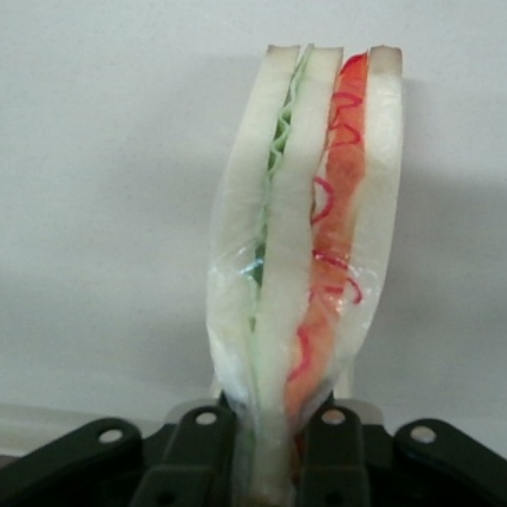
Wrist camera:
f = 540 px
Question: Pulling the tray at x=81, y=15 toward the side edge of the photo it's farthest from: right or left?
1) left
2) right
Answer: 2

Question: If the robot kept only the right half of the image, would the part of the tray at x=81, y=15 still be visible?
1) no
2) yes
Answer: 1

